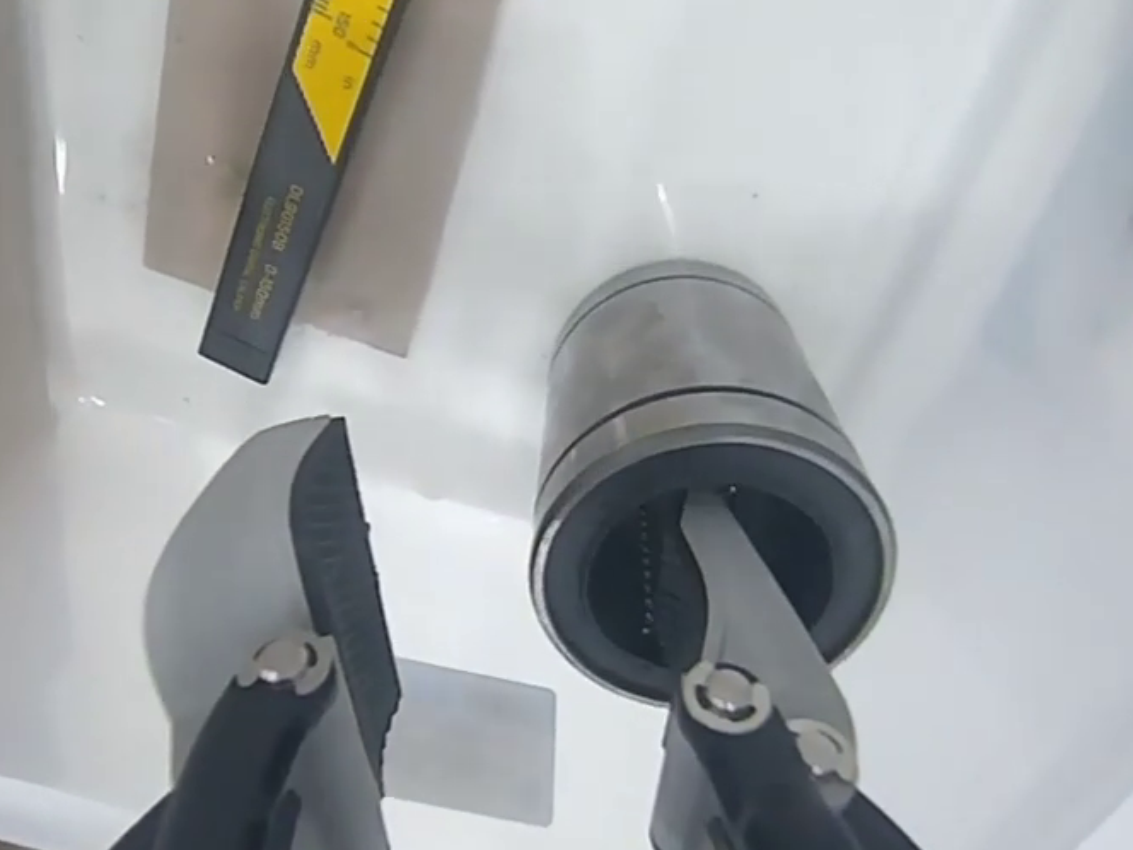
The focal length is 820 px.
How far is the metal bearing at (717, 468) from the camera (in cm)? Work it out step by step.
Actual size ≈ 4.4 cm
Endpoints: (533, 508), (848, 440)
Size in the image = √((848 - 533)² + (508 - 440)²) = 322 px
Distance = focal length · actual size / size in the image = 820 · 4.4 / 322 = 11.2 cm
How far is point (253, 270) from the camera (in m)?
0.164
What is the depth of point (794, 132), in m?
0.146
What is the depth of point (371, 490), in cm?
19.6
